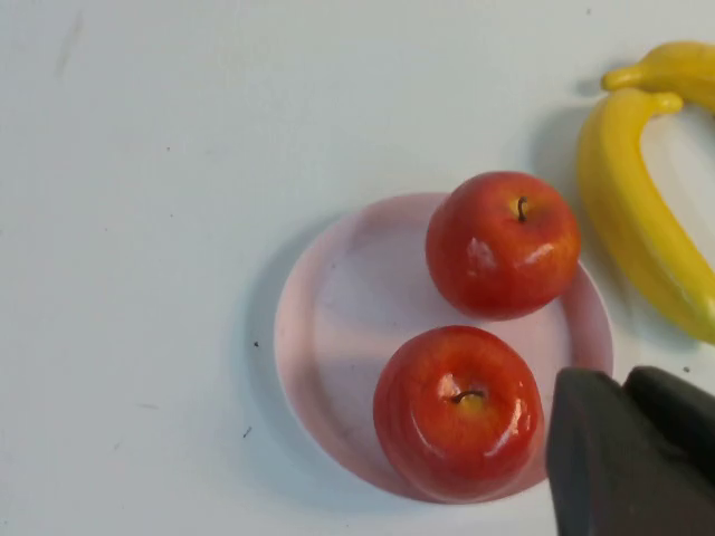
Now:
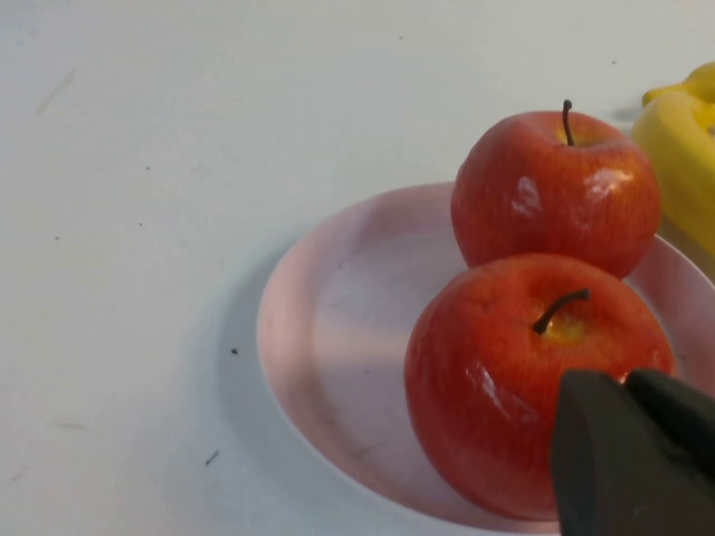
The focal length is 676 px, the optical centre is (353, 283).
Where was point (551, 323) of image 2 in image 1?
[464, 397]
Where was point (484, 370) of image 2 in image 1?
[418, 430]
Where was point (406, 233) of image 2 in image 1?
[386, 235]
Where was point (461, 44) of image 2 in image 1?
out of view
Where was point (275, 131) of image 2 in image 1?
[279, 109]
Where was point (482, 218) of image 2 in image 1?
[437, 269]
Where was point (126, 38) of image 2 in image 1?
out of view
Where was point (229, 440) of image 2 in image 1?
[257, 418]
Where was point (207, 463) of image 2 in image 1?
[244, 436]
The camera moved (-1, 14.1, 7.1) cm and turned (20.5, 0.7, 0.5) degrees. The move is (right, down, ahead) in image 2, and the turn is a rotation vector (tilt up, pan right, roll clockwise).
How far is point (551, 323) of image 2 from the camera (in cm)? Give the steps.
In image 1: (464, 397)
Lens distortion: small
Corrected for the turn = (464, 397) rotated by (-20.5, -0.7, -0.5) degrees = (473, 673)
Disparity in y = 673 - 323 = 350 px
Pixels from centre = 673 - 283 = 390 px
Depth = (focal length * move down - pixels from centre * move ahead) / disparity = (676 * 14.1 - 390 * 7.1) / 350 = (9531.6 - 2769) / 350 = 6762.6 / 350 = 19.3 cm
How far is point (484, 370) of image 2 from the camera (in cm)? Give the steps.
In image 1: (418, 430)
Lens distortion: small
Corrected for the turn = (418, 430) rotated by (-20.5, -0.7, -0.5) degrees = (422, 717)
Disparity in y = 717 - 370 = 347 px
Pixels from centre = 717 - 283 = 434 px
Depth = (focal length * move down - pixels from centre * move ahead) / disparity = (676 * 14.1 - 434 * 7.1) / 347 = (9531.6 - 3081.4) / 347 = 6450.2 / 347 = 18.6 cm
